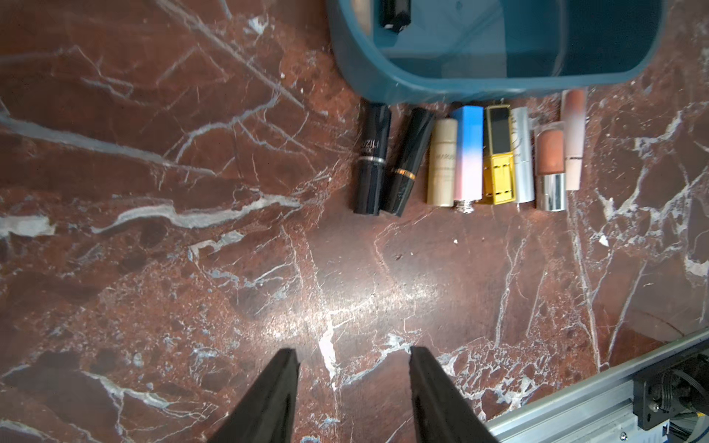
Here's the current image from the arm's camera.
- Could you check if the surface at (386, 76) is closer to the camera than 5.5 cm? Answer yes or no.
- no
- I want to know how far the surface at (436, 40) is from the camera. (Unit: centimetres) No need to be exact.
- Roughly 20 cm.
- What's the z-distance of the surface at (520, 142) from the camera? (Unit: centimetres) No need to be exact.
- It's 21 cm away.
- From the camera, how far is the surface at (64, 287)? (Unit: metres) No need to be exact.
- 0.15 m.
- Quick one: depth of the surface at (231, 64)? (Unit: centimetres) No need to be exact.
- The depth is 17 cm.
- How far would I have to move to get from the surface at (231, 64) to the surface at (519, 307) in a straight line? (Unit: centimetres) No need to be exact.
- My estimate is 32 cm.
